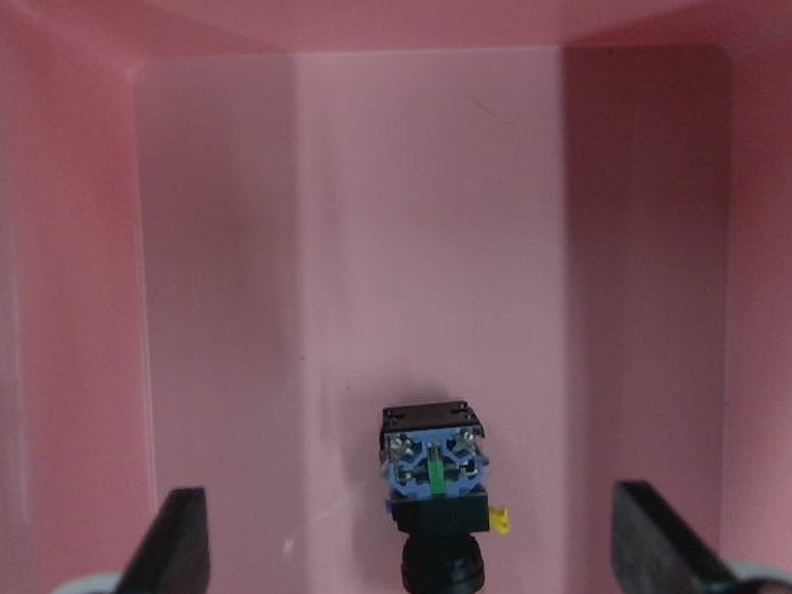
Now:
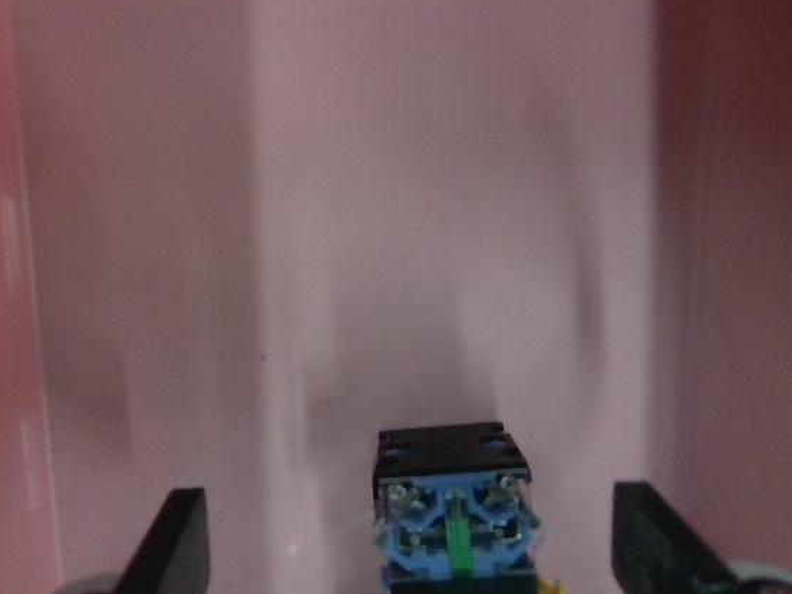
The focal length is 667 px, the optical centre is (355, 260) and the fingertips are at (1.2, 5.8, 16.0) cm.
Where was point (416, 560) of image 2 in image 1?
[409, 488]
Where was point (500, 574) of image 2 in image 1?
[463, 496]
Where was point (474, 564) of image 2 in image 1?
[446, 490]
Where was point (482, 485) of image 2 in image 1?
[452, 437]
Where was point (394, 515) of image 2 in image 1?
[394, 458]
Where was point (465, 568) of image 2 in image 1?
[441, 493]
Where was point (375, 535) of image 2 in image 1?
[381, 472]
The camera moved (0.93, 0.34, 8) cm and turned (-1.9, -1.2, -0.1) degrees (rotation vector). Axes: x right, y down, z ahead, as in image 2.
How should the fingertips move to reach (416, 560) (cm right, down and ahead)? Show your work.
In image 1: (409, 488)
Lens distortion: small
Corrected for the turn = (409, 488) rotated by (1.9, 1.2, 0.1) degrees = (422, 464)
Shift in y = 464 - 560 = -96 px
Pixels from centre = 464 - 260 = 204 px
Depth = (focal length * move down - pixels from centre * move ahead) / shift = (667 * 0.34 - 204 * 8) / (-96) = (226.78 - 1632) / (-96) = -1405.22 / (-96) = 14.6 cm
Right of the camera = (x - centre x) * depth / focal length = (416 - 355) * 14.6 / 667 = 1.3 cm
Down from the camera = (y - centre y) * depth / focal length = (560 - 260) * 14.6 / 667 = 6.6 cm
Offset = (right, down, depth) - fingertips = (1.3, 6.6, 14.6) - (1.2, 5.8, 16.0) = (0.1, 0.8, -1.4) cm
Between the fingers? yes
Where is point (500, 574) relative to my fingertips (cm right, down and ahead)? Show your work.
In image 1: (463, 496)
Lens distortion: small
Corrected for the turn = (463, 496) rotated by (1.9, 1.2, 0.1) degrees = (476, 472)
Shift in y = 472 - 574 = -102 px
Pixels from centre = 472 - 260 = 212 px
Depth = (focal length * move down - pixels from centre * move ahead) / shift = (667 * 0.34 - 212 * 8) / (-102) = (226.78 - 1696) / (-102) = -1469.22 / (-102) = 14.4 cm
Right of the camera = (x - centre x) * depth / focal length = (500 - 355) * 14.4 / 667 = 3.1 cm
Down from the camera = (y - centre y) * depth / focal length = (574 - 260) * 14.4 / 667 = 6.8 cm
Offset = (right, down, depth) - fingertips = (3.1, 6.8, 14.4) - (1.2, 5.8, 16.0) = (1.9, 1.0, -1.6) cm
Between the fingers? yes
